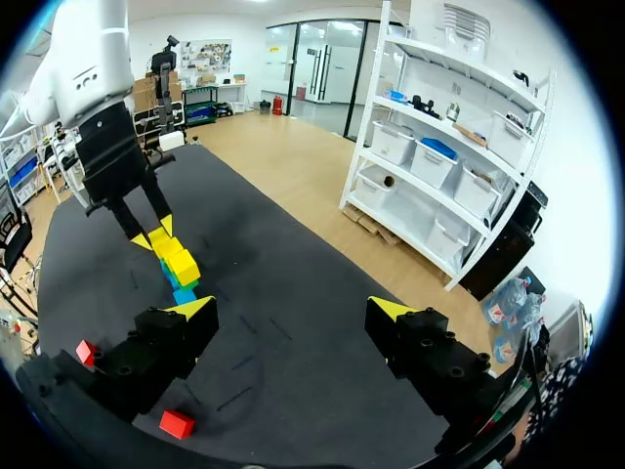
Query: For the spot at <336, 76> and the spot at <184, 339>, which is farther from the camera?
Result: the spot at <336, 76>
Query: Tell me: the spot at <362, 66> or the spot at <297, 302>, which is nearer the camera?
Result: the spot at <297, 302>
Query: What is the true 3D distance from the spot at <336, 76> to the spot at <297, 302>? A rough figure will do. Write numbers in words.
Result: three hundred fifty-nine centimetres
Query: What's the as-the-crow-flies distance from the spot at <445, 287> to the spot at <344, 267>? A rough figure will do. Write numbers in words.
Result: one hundred thirty-two centimetres
